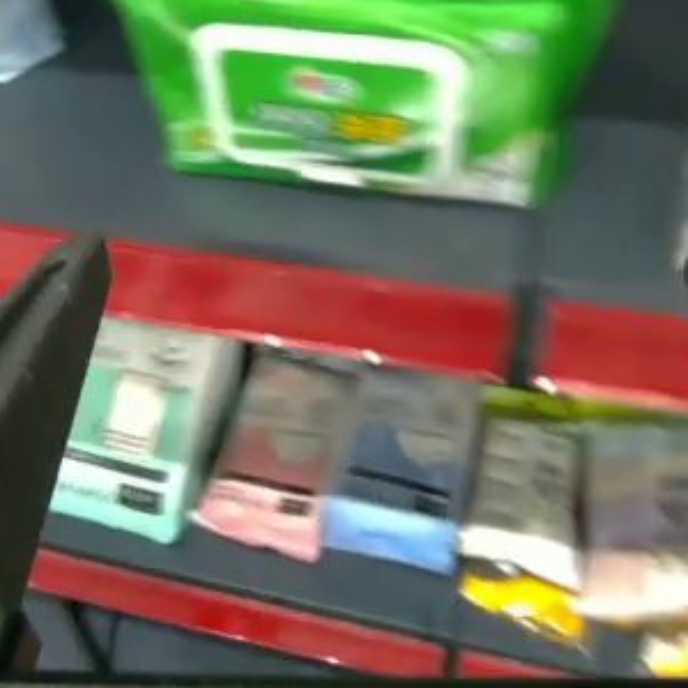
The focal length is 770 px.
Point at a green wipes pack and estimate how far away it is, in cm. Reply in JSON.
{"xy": [362, 63], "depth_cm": 31.3}
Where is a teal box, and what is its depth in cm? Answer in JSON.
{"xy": [162, 371], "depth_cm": 70.3}
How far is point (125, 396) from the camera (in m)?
0.709
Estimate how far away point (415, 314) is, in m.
0.335
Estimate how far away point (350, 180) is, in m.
0.362
